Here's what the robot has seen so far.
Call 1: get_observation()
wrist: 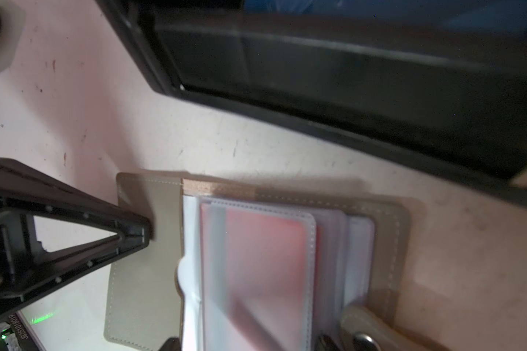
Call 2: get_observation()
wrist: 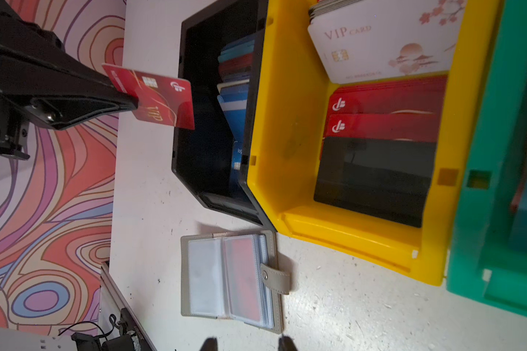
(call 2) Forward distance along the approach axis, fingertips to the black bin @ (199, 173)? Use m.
0.213 m
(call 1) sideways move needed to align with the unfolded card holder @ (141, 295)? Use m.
0.072 m to the left
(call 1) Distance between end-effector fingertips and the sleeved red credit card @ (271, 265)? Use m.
0.032 m
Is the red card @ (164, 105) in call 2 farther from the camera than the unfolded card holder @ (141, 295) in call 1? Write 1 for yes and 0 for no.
1
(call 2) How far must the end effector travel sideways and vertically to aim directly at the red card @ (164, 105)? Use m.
0.072 m to the left and 0.069 m up
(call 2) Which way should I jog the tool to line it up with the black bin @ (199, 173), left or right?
left
